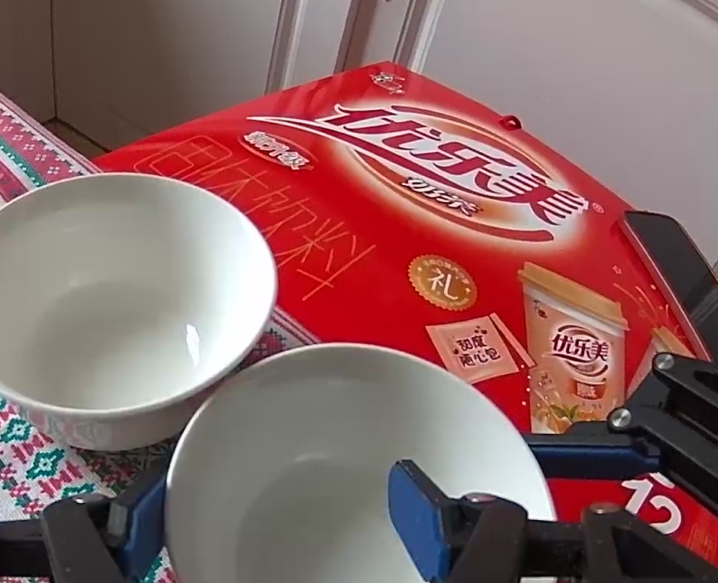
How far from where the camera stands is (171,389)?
207mm

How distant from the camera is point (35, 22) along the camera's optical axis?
0.860 metres

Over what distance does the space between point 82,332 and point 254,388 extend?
0.312 feet

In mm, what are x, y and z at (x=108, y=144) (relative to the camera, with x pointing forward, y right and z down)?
(990, -465, -287)

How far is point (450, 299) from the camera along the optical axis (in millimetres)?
305

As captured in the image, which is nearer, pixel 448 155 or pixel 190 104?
pixel 448 155

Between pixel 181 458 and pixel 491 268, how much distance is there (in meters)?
0.243

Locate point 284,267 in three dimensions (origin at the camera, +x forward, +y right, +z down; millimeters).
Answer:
(285, -37, -12)

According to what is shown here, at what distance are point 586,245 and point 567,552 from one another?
0.331 meters

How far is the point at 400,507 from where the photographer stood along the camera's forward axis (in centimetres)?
12.8

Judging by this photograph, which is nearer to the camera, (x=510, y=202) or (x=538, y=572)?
(x=538, y=572)

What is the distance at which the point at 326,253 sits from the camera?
300 millimetres

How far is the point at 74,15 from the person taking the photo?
85.5cm

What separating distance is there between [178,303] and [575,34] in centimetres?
48.4

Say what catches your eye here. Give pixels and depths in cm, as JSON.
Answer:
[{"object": "dark phone", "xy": [687, 280], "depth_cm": 38.6}, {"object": "red gift box", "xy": [410, 203], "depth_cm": 35.3}, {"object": "white bowl", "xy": [318, 472], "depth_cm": 16.7}]

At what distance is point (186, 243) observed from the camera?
0.695 ft

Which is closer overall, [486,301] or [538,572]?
[538,572]

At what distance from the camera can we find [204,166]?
326 mm
